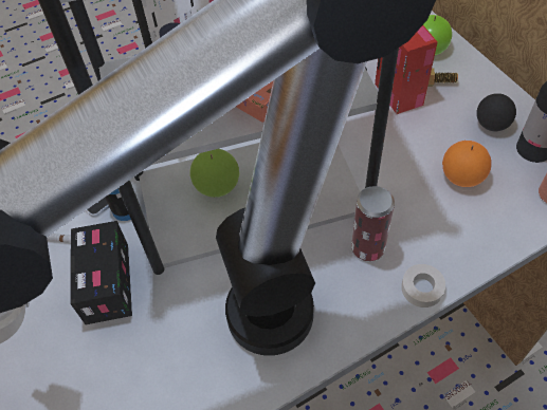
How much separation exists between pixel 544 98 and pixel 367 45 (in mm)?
603

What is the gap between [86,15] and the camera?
2.574 ft

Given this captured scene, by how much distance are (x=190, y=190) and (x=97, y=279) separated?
23.0 cm

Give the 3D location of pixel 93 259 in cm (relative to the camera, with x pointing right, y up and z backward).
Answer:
(-25.9, -7.8, -89.9)

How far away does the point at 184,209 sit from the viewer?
1014 mm

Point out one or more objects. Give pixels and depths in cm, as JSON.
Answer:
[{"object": "can", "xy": [371, 223], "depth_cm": 86.5}, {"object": "ball", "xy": [496, 112], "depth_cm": 104.6}]

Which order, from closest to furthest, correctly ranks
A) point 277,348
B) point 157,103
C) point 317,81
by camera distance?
point 157,103 → point 317,81 → point 277,348

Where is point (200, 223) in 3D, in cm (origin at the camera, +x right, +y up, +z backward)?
(-11.7, -3.0, -99.7)

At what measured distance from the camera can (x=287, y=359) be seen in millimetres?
877

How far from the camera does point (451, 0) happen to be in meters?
1.276

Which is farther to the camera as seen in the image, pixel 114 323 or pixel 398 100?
pixel 398 100

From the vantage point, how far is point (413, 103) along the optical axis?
3.672ft

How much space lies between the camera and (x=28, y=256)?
45.4 centimetres

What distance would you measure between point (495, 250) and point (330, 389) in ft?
2.950

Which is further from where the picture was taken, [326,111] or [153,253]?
[153,253]

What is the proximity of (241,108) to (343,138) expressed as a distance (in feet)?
1.157

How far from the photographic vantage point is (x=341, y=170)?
1045mm

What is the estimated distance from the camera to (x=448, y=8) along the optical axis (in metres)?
1.298
